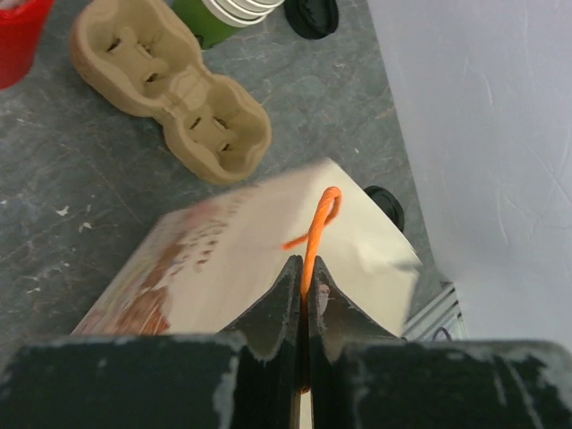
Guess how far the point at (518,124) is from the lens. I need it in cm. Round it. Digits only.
63
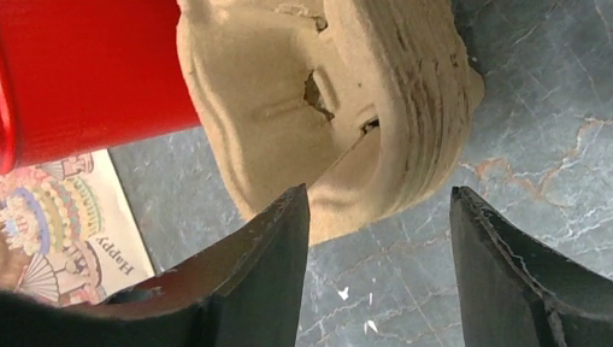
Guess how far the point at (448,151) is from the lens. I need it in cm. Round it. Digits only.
16
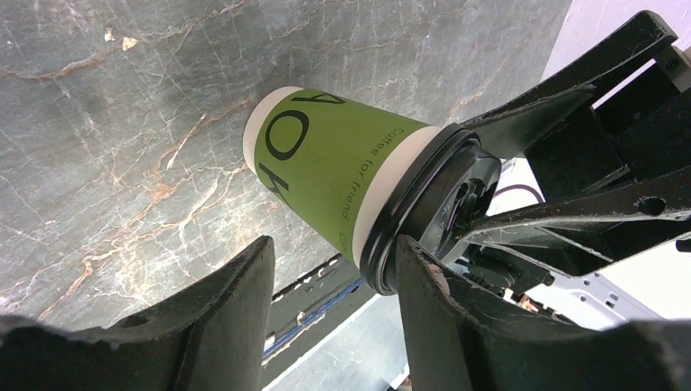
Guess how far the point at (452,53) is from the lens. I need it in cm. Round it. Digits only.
36
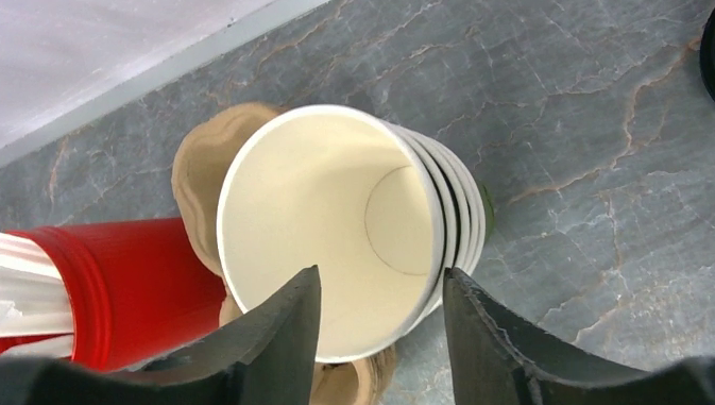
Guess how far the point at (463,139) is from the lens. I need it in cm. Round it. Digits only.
32
